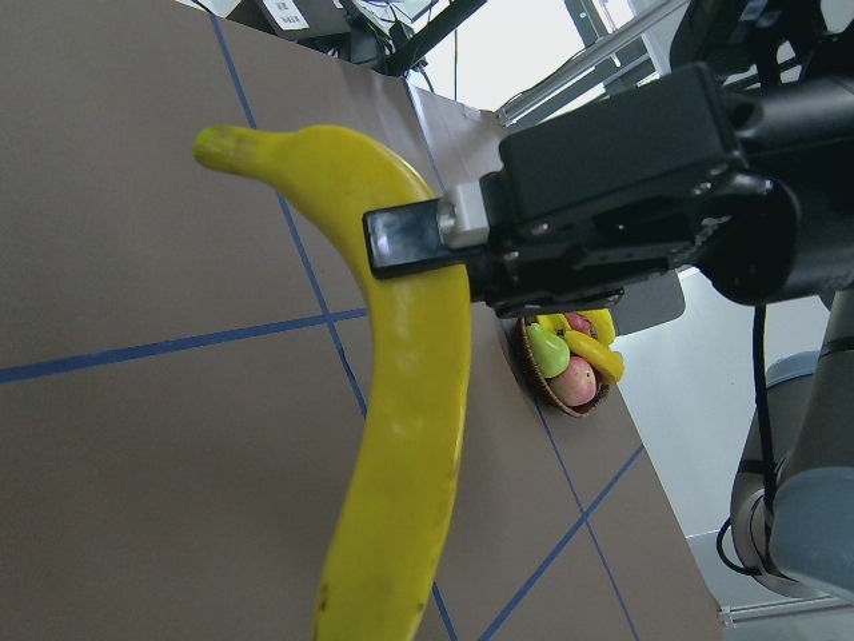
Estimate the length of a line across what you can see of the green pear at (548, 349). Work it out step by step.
Real span ≈ 8.7 cm
Edge pixels: (536, 324), (561, 373)
Span in pixels = √((561 − 536)² + (373 − 324)²) = 55 px
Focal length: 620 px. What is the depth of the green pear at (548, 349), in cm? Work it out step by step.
Depth = focal length × real span ÷ span in pixels = 620 × 8.7 ÷ 55 = 98.1 cm
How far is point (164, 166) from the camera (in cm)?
60.1
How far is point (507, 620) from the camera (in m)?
0.744
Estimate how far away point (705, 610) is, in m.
1.244
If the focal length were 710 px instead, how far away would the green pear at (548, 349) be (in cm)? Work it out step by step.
Depth = focal length × real span ÷ span in pixels = 710 × 8.7 ÷ 55 = 112.3 cm
